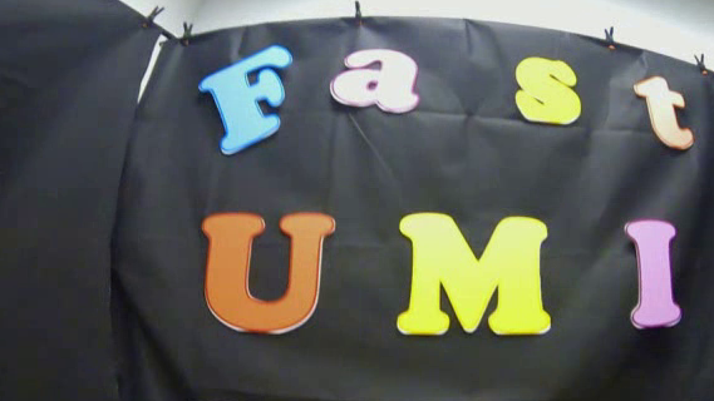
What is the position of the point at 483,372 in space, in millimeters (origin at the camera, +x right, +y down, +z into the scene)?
(250, 379, 691)

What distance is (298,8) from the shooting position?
3.962 ft

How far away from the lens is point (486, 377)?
2.248ft

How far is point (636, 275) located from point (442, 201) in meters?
0.483

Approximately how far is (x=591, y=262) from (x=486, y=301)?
0.268m

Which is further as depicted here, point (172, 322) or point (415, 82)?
point (415, 82)

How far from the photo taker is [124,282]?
2.705 feet

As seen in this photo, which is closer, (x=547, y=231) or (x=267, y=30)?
(x=547, y=231)

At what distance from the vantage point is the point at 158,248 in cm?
85.8

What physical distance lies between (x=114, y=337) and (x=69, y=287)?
0.605 feet

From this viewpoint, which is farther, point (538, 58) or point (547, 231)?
point (538, 58)

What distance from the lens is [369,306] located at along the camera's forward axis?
775mm

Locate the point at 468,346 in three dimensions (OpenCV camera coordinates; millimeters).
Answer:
(221, 323, 719)

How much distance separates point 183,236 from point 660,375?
1.173 meters

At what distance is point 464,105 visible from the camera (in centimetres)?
95.4

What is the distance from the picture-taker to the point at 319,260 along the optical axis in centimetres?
82.6

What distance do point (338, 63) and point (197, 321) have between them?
80.1cm

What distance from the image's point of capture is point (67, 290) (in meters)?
0.672

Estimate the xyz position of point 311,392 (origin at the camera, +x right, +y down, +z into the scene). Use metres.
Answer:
(-0.098, 0.427, 0.706)

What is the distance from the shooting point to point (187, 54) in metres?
1.082

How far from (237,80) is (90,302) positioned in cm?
72.9
